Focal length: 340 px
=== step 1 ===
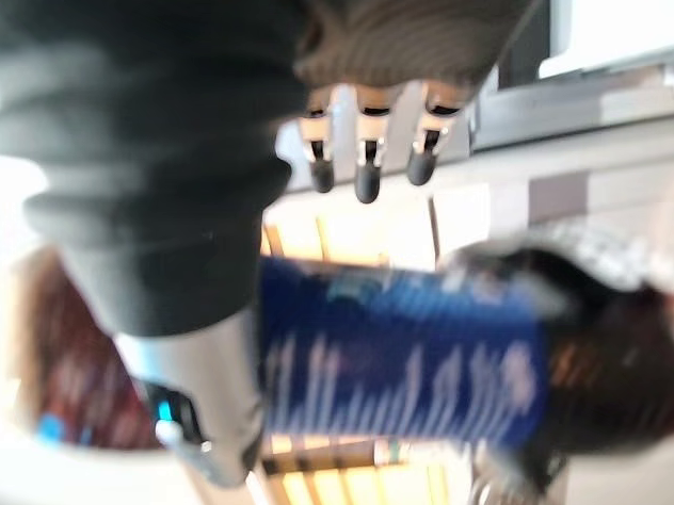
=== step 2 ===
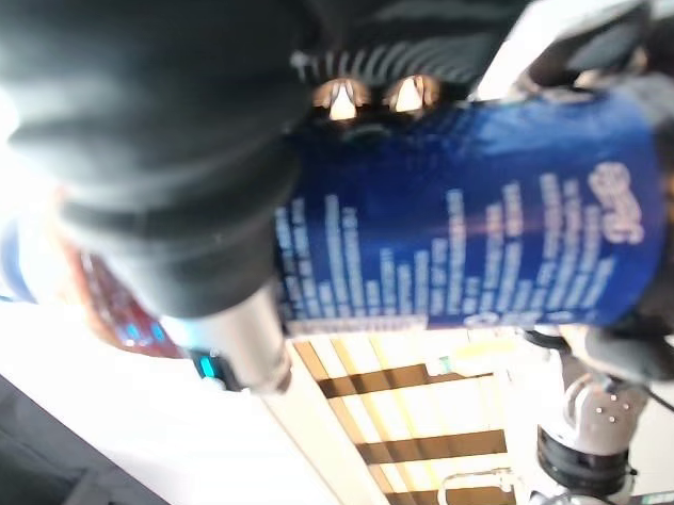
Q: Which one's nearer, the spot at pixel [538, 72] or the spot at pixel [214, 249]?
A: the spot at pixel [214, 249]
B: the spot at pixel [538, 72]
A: A: the spot at pixel [214, 249]
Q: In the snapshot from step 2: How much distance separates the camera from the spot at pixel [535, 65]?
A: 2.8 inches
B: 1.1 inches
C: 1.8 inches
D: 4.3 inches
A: D: 4.3 inches
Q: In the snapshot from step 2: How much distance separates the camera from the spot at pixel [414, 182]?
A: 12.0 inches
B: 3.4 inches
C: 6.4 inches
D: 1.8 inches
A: B: 3.4 inches
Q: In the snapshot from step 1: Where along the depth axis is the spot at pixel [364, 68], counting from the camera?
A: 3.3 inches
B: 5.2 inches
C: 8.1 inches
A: A: 3.3 inches
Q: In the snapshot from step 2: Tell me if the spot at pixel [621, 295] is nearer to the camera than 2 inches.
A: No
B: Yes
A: A: No
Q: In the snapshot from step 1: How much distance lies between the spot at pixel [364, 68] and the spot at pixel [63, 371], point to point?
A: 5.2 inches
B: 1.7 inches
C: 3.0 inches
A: A: 5.2 inches
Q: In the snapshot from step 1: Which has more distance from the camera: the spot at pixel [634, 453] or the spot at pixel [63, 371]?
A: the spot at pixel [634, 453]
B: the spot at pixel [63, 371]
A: A: the spot at pixel [634, 453]
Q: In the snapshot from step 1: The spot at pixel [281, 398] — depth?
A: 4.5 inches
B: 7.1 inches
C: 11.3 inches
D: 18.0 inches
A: A: 4.5 inches
